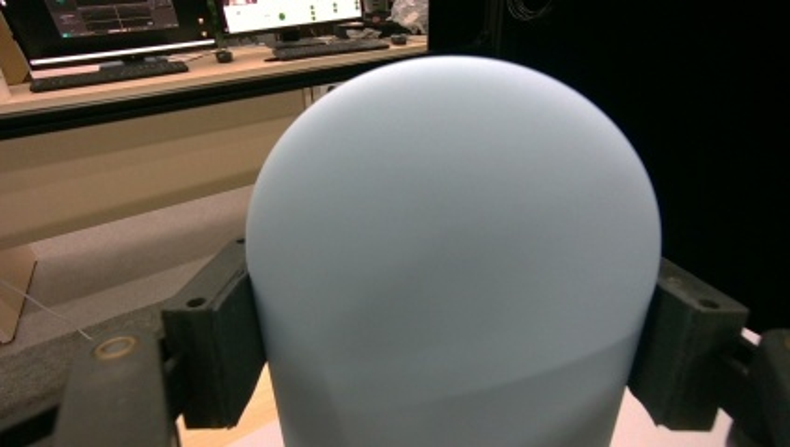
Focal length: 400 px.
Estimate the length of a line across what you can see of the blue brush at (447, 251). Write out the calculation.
Actual span ≈ 7.7 cm
Endpoints: (246, 251), (660, 251)
Apparent span = 660 − 246 = 414 px
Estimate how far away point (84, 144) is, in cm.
123.7
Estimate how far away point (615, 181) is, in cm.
6.8
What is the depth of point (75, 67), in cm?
145.9
